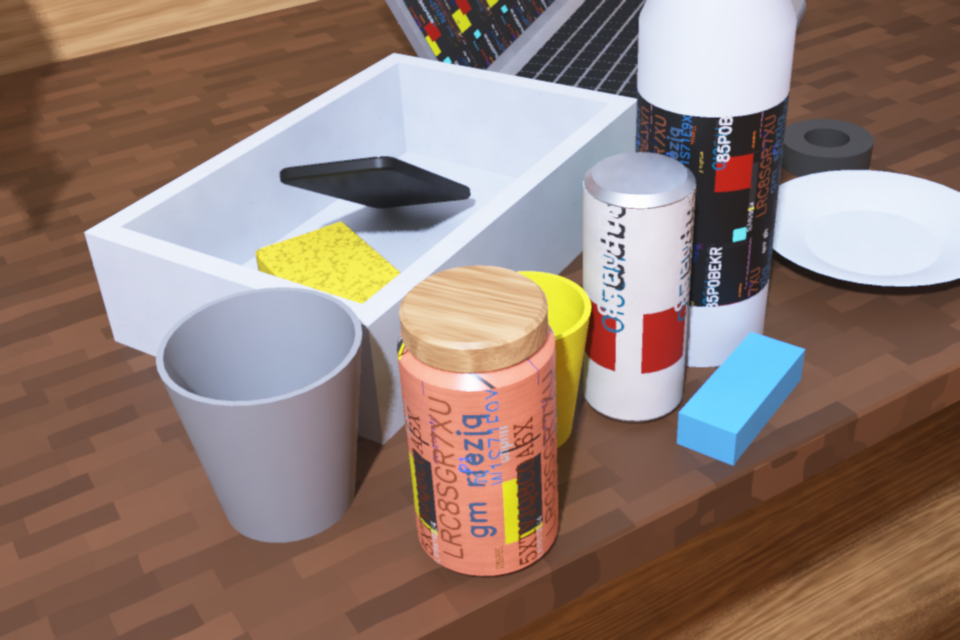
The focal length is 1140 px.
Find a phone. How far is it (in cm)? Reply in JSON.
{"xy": [375, 182], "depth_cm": 68.3}
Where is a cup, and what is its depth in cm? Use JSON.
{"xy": [281, 440], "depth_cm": 49.0}
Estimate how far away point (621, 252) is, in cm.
53.5
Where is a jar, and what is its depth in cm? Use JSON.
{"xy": [480, 418], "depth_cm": 45.4}
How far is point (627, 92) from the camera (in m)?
0.920
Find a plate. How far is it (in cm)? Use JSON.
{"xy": [870, 227], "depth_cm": 74.1}
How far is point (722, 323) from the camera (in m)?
0.617
